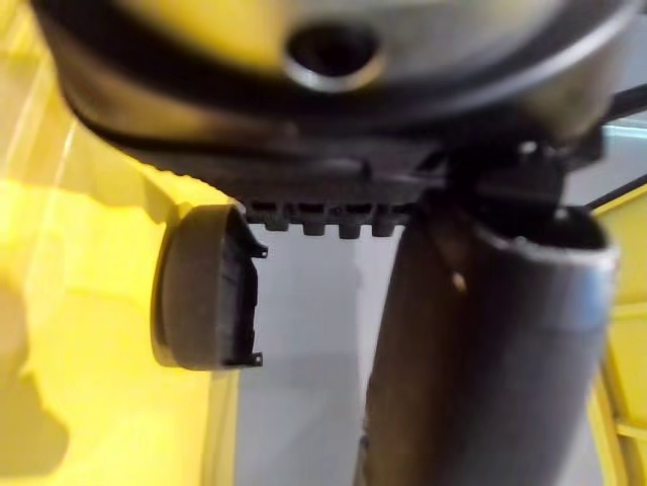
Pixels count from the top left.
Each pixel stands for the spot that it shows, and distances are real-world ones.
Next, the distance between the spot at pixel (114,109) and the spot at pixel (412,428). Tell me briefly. It's about 3.1 inches.
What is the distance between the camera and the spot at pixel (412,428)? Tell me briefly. The camera is 2.4 inches from the spot at pixel (412,428).
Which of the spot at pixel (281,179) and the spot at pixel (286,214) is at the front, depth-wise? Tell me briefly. The spot at pixel (281,179), I think.
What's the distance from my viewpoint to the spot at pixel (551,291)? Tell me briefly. I'd say 1.7 inches.
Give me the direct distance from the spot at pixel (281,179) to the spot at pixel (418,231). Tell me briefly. Around 1.2 inches, point to point.
